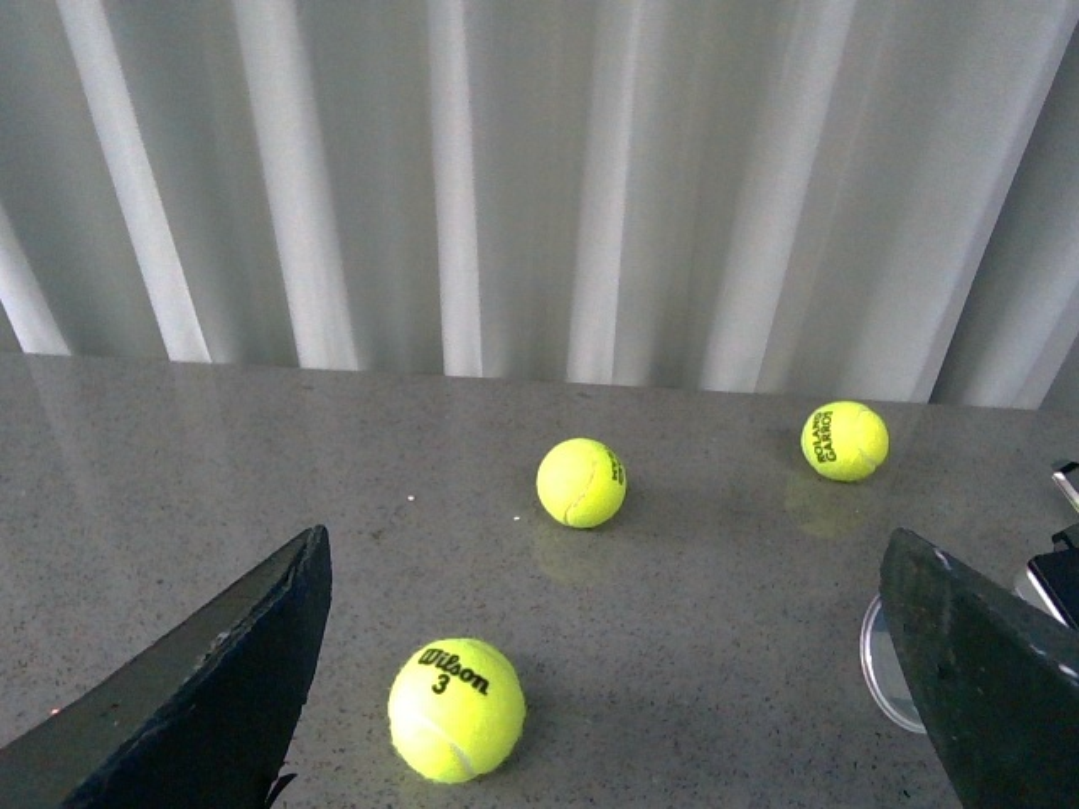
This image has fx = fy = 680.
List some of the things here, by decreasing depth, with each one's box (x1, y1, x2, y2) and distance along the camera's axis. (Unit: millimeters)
yellow tennis ball: [801, 401, 888, 482]; 556 mm
yellow tennis ball: [536, 438, 627, 528]; 482 mm
yellow tennis ball: [388, 639, 526, 784]; 315 mm

